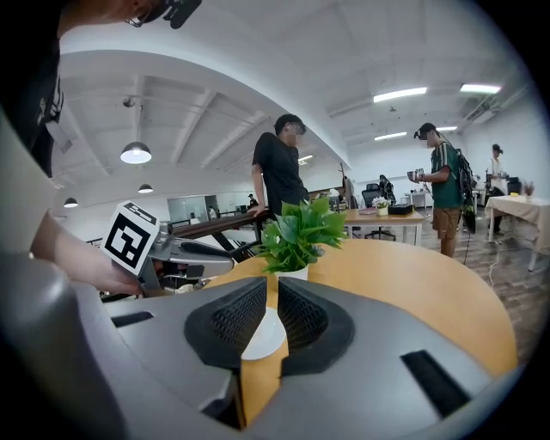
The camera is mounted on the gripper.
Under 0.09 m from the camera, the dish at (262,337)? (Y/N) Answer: N.
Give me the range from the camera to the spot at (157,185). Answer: 4.48 m.
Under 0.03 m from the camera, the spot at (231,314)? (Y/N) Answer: N.
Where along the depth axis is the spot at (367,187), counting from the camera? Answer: 2.46 m.
